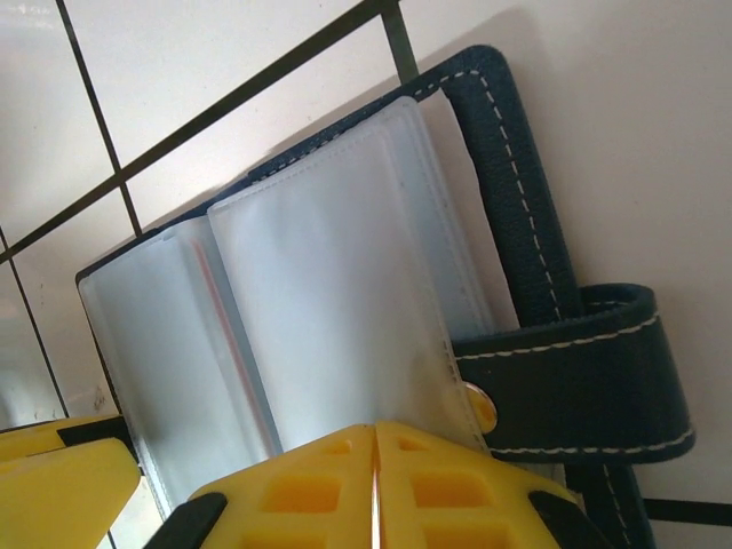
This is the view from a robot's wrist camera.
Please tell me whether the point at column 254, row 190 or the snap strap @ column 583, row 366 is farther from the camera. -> The point at column 254, row 190.
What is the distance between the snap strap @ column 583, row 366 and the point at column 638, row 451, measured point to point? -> Around 14 millimeters.
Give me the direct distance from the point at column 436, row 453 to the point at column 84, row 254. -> Around 147 millimeters.
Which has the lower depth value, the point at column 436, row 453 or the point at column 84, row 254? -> The point at column 436, row 453.
